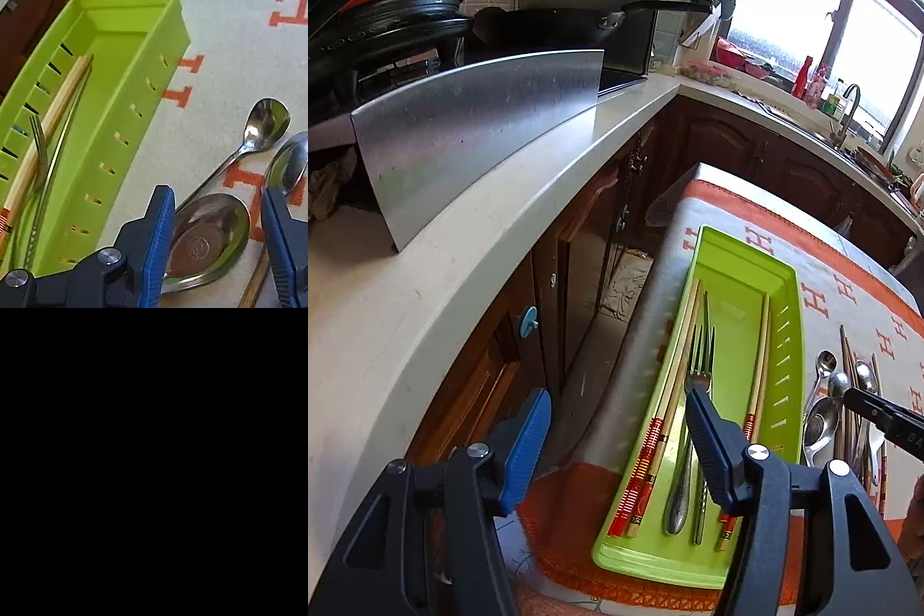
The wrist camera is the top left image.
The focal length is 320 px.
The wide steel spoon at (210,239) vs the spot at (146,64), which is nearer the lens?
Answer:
The wide steel spoon at (210,239).
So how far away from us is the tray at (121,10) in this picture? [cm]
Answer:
24.3 cm.
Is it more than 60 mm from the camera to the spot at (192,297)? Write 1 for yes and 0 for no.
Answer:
1
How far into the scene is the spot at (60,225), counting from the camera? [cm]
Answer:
16.5 cm.
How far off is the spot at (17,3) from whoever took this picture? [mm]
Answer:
339 mm.
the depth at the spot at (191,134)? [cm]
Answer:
19.7 cm.
